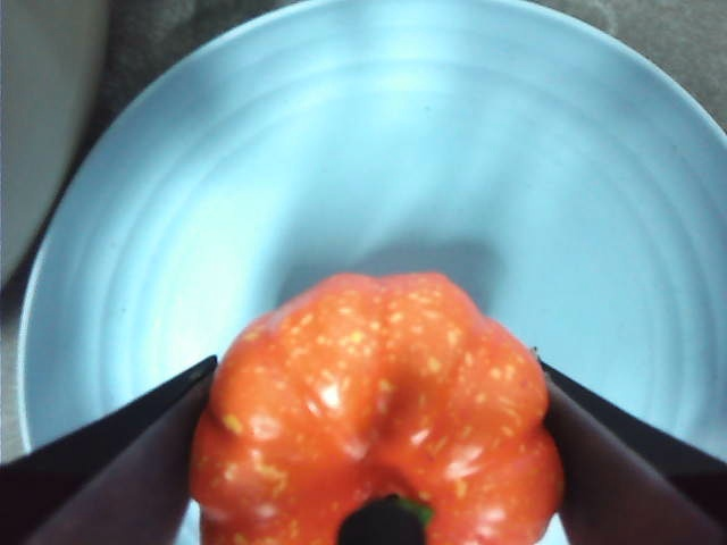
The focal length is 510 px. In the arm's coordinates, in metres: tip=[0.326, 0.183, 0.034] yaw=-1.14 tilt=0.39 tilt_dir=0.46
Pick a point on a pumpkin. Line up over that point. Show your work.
Pumpkin: at (375, 387)
Where the gripper would land: (372, 369)
Offset right in the image ≈ 0.001 m
Offset up in the image ≈ 0.004 m
Image right, in the arm's axes = (cos(yaw), sin(yaw)) = (cos(-1.14), sin(-1.14)) = (0.418, -0.909)
Image up, in the arm's axes = (-sin(yaw), cos(yaw)) = (0.909, 0.418)
Move = offset right × image right + offset up × image up = 0.001 × (0.418, -0.909) + 0.004 × (0.909, 0.418) = (0.004, 0.001) m
Target = tip + move = (0.326, 0.183) + (0.004, 0.001) = (0.330, 0.184) m
Distance to move = √(0.004² + 0.001²) = 0.004 m
Lined up to begin with (within 0.02 m)? 0.004 < 0.02, so yes
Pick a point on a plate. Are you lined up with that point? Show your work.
Plate: at (375, 149)
Where the gripper would land: (372, 369)
Offset right in the image ≈ 0.000 m
Offset up in the image ≈ 0.062 m
Image right, in the arm's axes = (cos(yaw), sin(yaw)) = (cos(-1.14), sin(-1.14)) = (0.418, -0.909)
Image up, in the arm's axes = (-sin(yaw), cos(yaw)) = (0.909, 0.418)
Move = offset right × image right + offset up × image up = 0.000 × (0.418, -0.909) + 0.062 × (0.909, 0.418) = (0.056, 0.026) m
Target = tip + move = (0.326, 0.183) + (0.056, 0.026) = (0.382, 0.209) m
Distance to move = √(0.056² + 0.026²) = 0.062 m
Lined up (within 0.02 m)? 0.062 ≥ 0.02, so no
